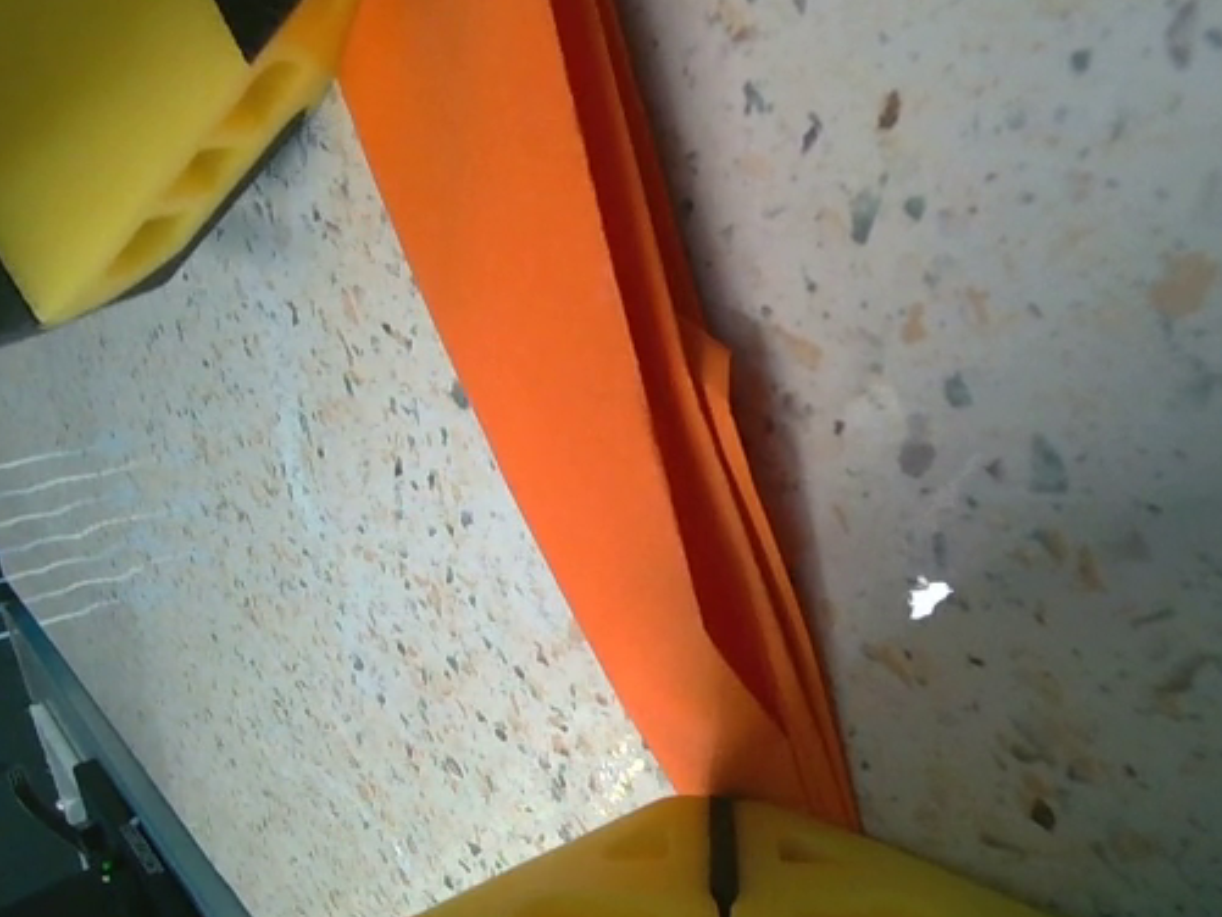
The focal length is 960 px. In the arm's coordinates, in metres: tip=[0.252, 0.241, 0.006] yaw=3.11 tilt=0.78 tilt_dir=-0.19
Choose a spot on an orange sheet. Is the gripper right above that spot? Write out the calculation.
Orange sheet: at (486, 69)
Where the gripper would land: (747, 837)
Offset right in the picture ~ -0.027 m
Offset up in the picture ~ 0.071 m
Picture right, in the arm's axes = (cos(yaw), sin(yaw)) = (cos(3.11), sin(3.11)) = (-1.000, 0.032)
Picture up, in the arm's axes = (-sin(yaw), cos(yaw)) = (-0.032, -1.000)
Move = offset right * picture right + offset up * picture up = -0.027 * (-1.000, 0.032) + 0.071 * (-0.032, -1.000) = (0.025, -0.072) m
Target = tip + move = (0.252, 0.241) + (0.025, -0.072) = (0.277, 0.169) m
Distance to move = sqrt(0.025**2 + (-0.072)**2) = 0.076 m
Lined up (within 0.02 m)? 0.076 >= 0.02, so no
